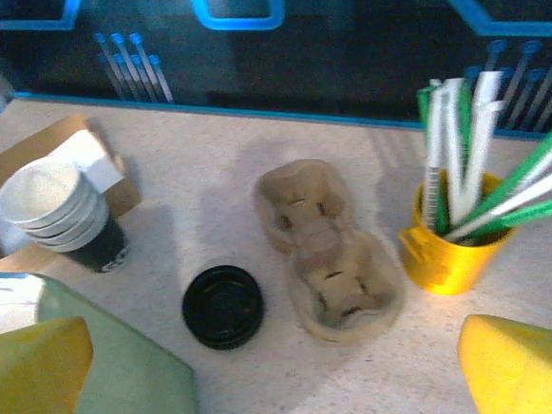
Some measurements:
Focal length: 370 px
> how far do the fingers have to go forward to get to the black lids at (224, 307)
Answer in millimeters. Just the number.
256
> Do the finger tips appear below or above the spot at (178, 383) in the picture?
above
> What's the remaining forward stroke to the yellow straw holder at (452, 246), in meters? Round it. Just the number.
0.21
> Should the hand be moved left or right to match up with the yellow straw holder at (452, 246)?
right
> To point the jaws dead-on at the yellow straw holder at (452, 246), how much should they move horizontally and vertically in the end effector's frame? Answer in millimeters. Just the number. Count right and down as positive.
[164, 114]
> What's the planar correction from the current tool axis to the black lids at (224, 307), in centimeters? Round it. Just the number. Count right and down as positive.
[-5, 23]
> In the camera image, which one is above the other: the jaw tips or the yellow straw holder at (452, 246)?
the yellow straw holder at (452, 246)
